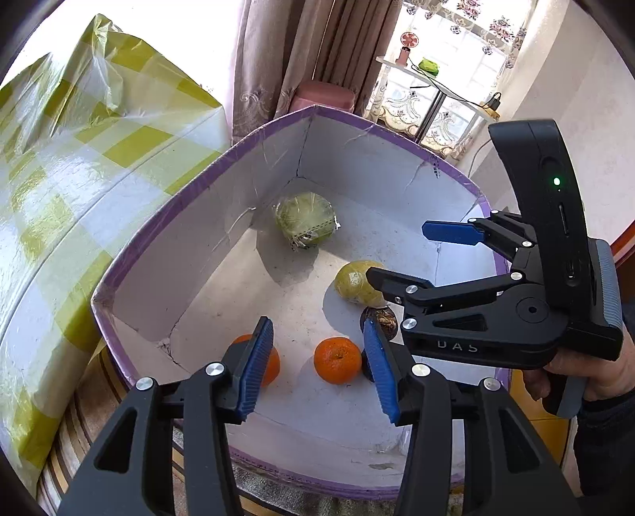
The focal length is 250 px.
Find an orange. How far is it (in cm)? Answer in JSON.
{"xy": [338, 359], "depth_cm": 18.7}
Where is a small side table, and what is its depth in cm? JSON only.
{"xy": [441, 89], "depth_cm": 72.9}
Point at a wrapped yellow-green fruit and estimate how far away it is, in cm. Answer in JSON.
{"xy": [355, 281], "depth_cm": 23.1}
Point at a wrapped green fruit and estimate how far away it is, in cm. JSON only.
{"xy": [305, 219], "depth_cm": 25.2}
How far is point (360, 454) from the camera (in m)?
0.158
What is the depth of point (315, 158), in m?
0.312
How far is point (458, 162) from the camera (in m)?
1.376
